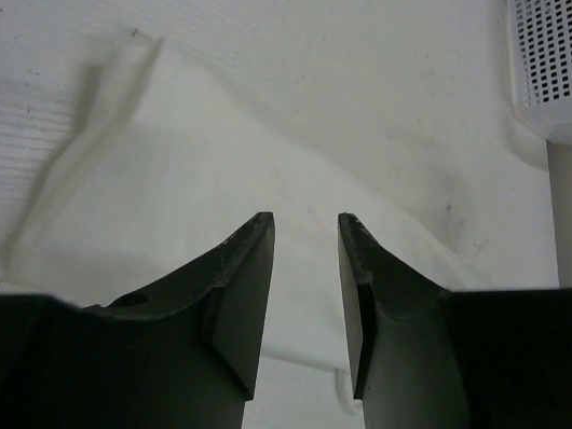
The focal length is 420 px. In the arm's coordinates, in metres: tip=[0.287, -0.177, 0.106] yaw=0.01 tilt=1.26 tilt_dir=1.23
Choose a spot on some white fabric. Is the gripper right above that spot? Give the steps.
White fabric: pixel (172, 164)
Going straight down, the gripper lands at: (171, 237)
Offset right in the image ≈ -0.004 m
Offset up in the image ≈ 0.037 m
Image right, in the arm's axes = (cos(yaw), sin(yaw)) = (cos(0.01), sin(0.01)) = (1.000, 0.010)
Image up, in the arm's axes = (-sin(yaw), cos(yaw)) = (-0.010, 1.000)
Move = offset right * image right + offset up * image up = -0.004 * (1.000, 0.010) + 0.037 * (-0.010, 1.000) = (-0.004, 0.037) m
Target = tip + move = (0.287, -0.177) + (-0.004, 0.037) = (0.283, -0.140) m
Length of the move = sqrt((-0.004)^2 + 0.037^2) = 0.037 m
Lined up (within 0.02 m)? 0.037 >= 0.02, so no
